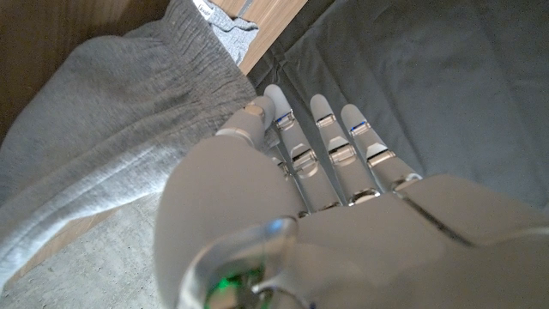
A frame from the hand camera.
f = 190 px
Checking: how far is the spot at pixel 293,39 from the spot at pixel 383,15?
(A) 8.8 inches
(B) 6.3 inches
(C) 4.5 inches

A

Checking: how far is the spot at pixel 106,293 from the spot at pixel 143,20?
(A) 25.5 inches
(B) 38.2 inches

B

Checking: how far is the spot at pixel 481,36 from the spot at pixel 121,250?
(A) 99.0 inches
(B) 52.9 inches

B

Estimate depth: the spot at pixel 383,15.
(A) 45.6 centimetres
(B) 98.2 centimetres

A

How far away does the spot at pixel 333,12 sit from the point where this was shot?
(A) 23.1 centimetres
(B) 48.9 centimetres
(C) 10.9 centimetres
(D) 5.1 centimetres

B

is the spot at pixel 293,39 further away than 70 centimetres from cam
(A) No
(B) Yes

A

